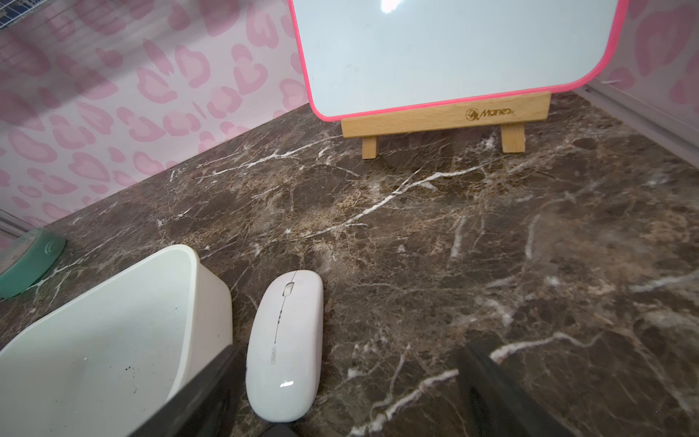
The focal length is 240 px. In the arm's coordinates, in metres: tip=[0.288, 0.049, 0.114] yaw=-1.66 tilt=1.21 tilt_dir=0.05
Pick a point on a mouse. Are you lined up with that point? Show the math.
Mouse: pixel (282, 374)
Spot straight below the gripper: (400, 399)
Gap right in the picture: about -0.076 m
Gap up in the picture: about 0.013 m
Picture right, in the arm's axes = (cos(yaw), sin(yaw)) = (cos(-1.66), sin(-1.66)) = (-0.089, -0.996)
Picture up, in the arm's axes = (-sin(yaw), cos(yaw)) = (0.996, -0.089)
Move = gap right * picture right + gap up * picture up = -0.076 * (-0.089, -0.996) + 0.013 * (0.996, -0.089) = (0.020, 0.075) m
New position = tip + move = (0.288, 0.049) + (0.020, 0.075) = (0.308, 0.124) m
Length of the move = sqrt(0.020^2 + 0.075^2) = 0.078 m
Lined up (within 0.02 m)? 0.078 >= 0.02, so no
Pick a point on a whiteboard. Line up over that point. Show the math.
Whiteboard: pixel (389, 55)
Spot straight below the gripper: (400, 399)
Gap right in the picture: about 0.044 m (measured in the arm's xy plane; from this camera angle, the point appears left of the landing spot)
Gap up in the picture: about 0.255 m
Picture right, in the arm's axes = (cos(yaw), sin(yaw)) = (cos(-1.66), sin(-1.66)) = (-0.089, -0.996)
Picture up, in the arm's axes = (-sin(yaw), cos(yaw)) = (0.996, -0.089)
Move = gap right * picture right + gap up * picture up = 0.044 * (-0.089, -0.996) + 0.255 * (0.996, -0.089) = (0.250, -0.067) m
New position = tip + move = (0.288, 0.049) + (0.250, -0.067) = (0.538, -0.018) m
Length of the move = sqrt(0.250^2 + (-0.067)^2) = 0.259 m
Lined up before the move (within 0.02 m)? 0.259 >= 0.02, so no
